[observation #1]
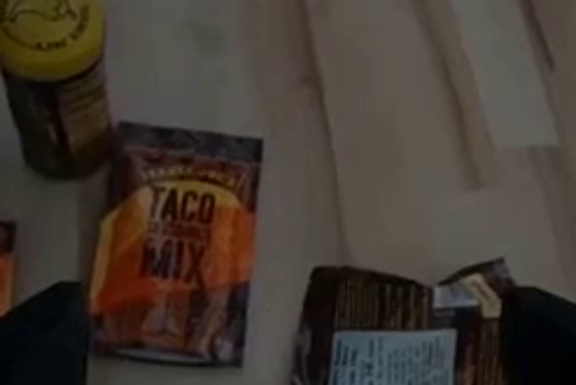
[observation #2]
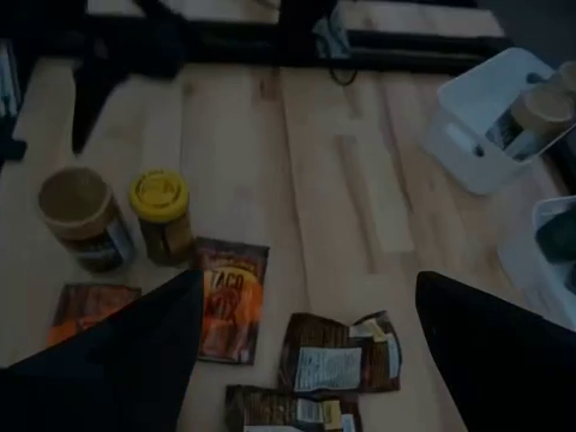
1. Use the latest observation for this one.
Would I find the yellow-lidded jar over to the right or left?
Left
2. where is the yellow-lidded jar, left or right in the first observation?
Left
